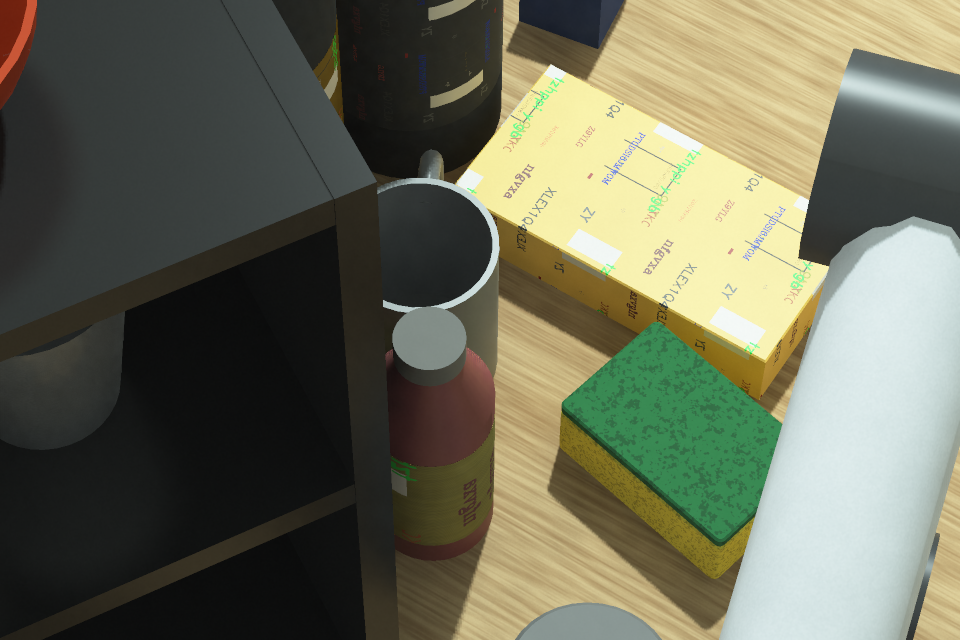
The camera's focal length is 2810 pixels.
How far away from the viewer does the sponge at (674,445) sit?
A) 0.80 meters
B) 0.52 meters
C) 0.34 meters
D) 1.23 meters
D)
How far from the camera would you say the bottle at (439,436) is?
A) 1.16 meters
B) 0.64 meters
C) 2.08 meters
A)
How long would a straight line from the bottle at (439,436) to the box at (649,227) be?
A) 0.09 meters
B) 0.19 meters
B)
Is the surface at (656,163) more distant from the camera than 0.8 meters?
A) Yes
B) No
A)
